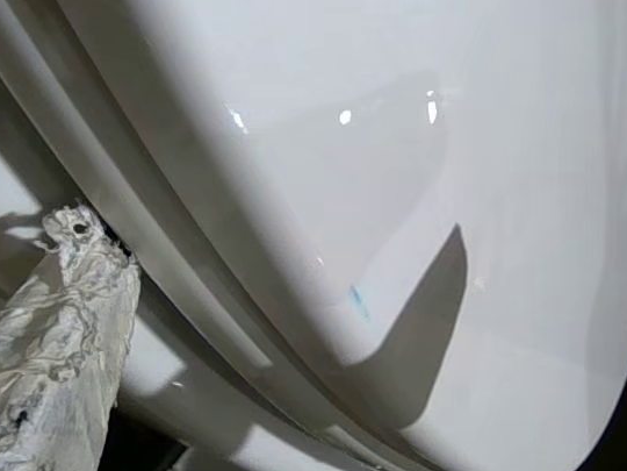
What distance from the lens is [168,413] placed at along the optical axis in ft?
0.53

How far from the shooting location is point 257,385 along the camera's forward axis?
0.16m

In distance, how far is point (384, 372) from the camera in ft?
0.53

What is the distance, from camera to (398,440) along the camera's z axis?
0.588ft
